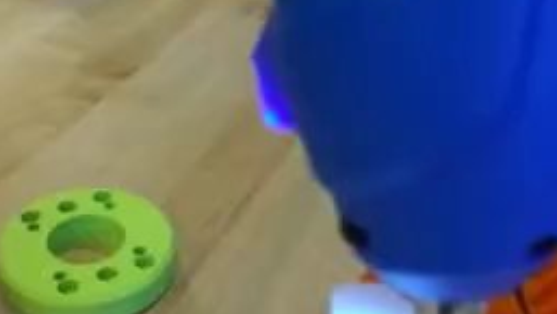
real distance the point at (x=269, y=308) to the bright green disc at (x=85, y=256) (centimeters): 9.9
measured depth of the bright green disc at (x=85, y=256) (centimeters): 40.5
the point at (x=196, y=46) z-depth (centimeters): 61.3
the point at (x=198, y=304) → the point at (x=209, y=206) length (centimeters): 7.8
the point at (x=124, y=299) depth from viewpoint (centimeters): 36.7
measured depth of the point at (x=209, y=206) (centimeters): 45.4
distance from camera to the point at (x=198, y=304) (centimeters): 39.0
